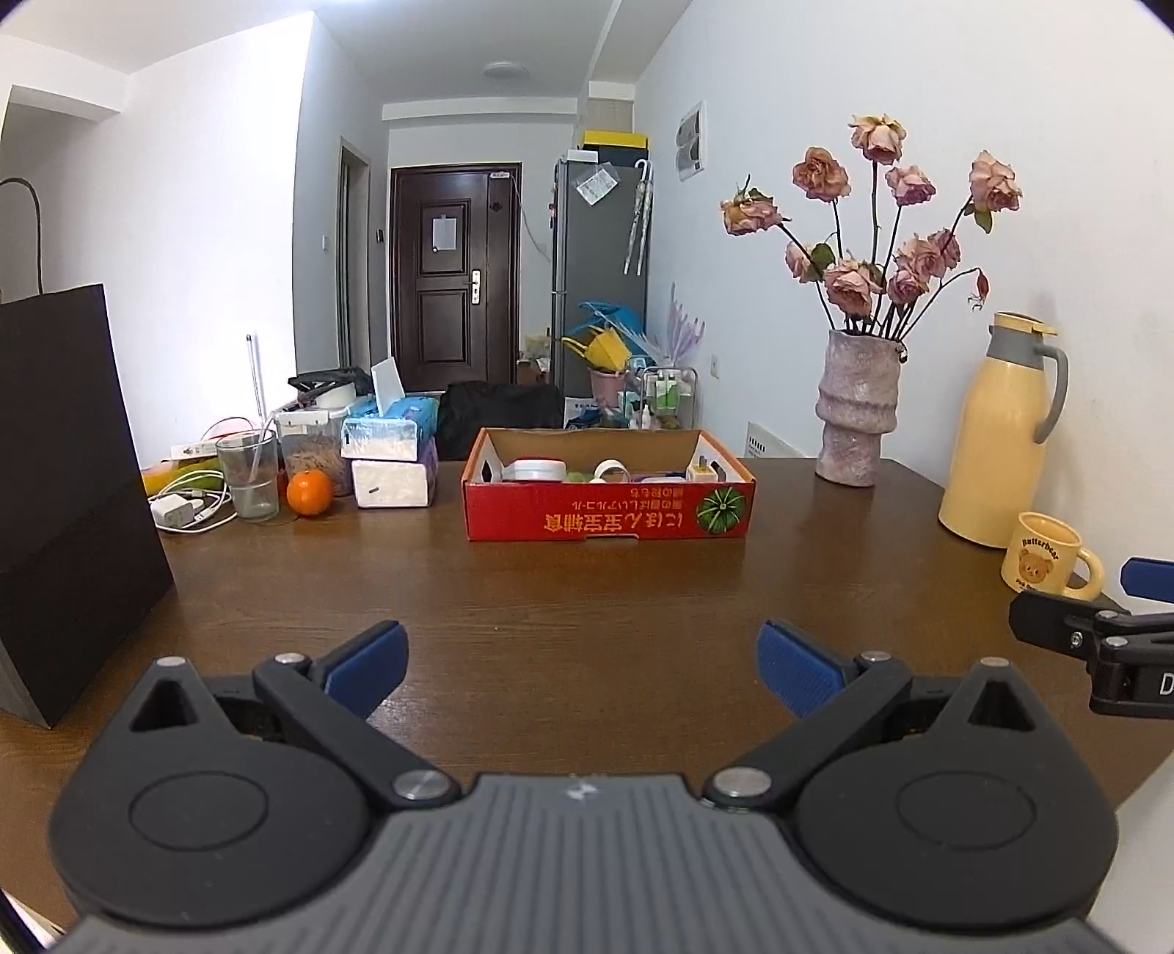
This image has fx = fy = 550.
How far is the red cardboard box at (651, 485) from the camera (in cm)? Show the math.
True size ≈ 33.6 cm
Opposite edges: (460, 485), (756, 485)
Size in the image = 756 - 460 = 296 px
Depth = focal length · true size / size in the image = 550 · 33.6 / 296 = 62.4 cm
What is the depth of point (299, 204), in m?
2.404
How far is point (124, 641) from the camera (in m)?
0.376
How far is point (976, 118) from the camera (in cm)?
64.7
